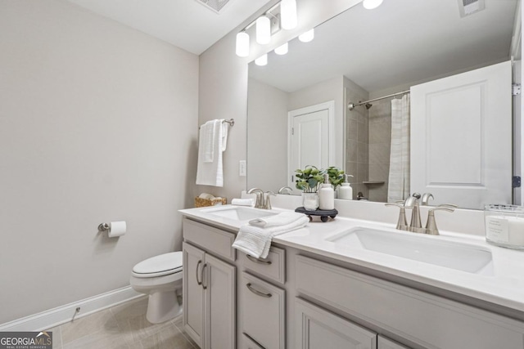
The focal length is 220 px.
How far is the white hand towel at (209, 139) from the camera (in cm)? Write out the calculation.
Edges: (209, 121), (205, 163)
Physical span: about 38.5 cm
Span in pixels = sqrt((209 - 205)^2 + (163 - 121)^2) = 42 px
Depth = focal length * physical span / span in pixels = 220 * 38.5 / 42 = 201.7 cm
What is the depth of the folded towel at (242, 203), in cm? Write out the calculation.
Edges: (231, 201), (254, 202)
Physical span: about 17.7 cm
Span in pixels = sqrt((254 - 231)^2 + (202 - 201)^2) = 23 px
Depth = focal length * physical span / span in pixels = 220 * 17.7 / 23 = 169.3 cm
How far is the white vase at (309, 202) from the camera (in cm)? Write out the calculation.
Edges: (310, 192), (310, 210)
Physical span: about 9.7 cm
Span in pixels = 210 - 192 = 18 px
Depth = focal length * physical span / span in pixels = 220 * 9.7 / 18 = 118.6 cm
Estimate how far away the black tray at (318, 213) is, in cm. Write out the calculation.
Edges: (294, 210), (338, 213)
Physical span: about 22.3 cm
Span in pixels = sqrt((338 - 294)^2 + (213 - 210)^2) = 44 px
Depth = focal length * physical span / span in pixels = 220 * 22.3 / 44 = 111.5 cm
